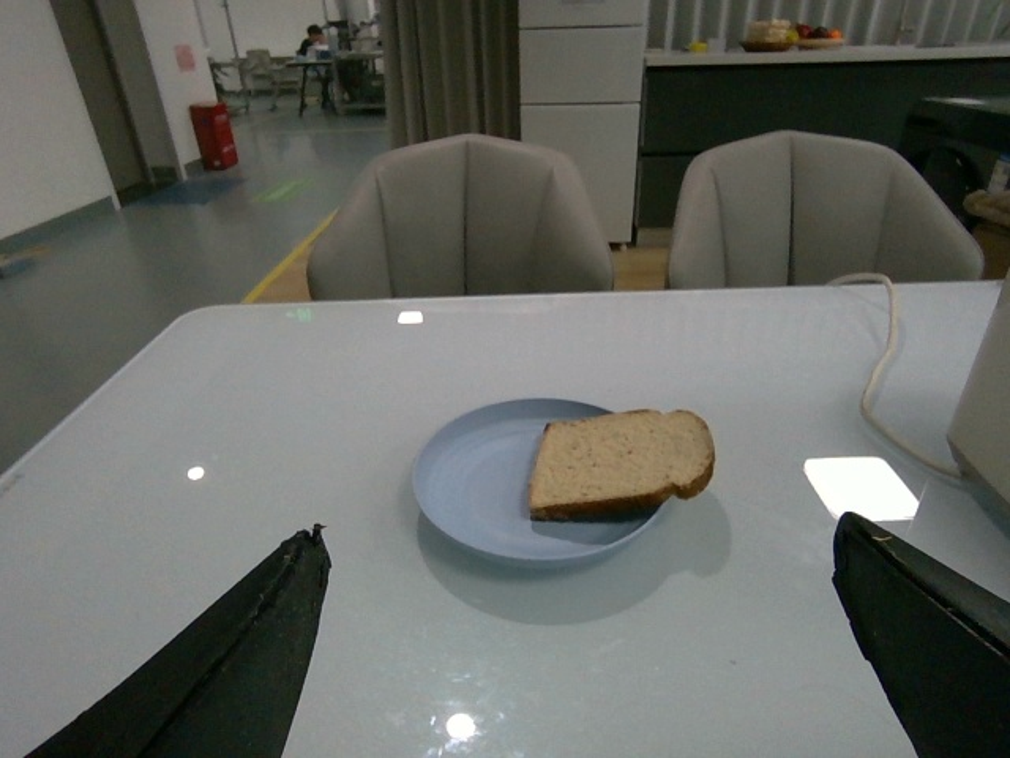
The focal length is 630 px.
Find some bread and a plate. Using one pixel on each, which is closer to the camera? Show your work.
Bread: at (616, 465), depth ≈ 47.1 cm
Plate: at (475, 466), depth ≈ 52.4 cm
Comparison: 47.1 < 52.4
Answer: bread
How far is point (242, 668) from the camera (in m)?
0.074
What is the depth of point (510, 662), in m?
0.370
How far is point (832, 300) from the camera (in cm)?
82.2
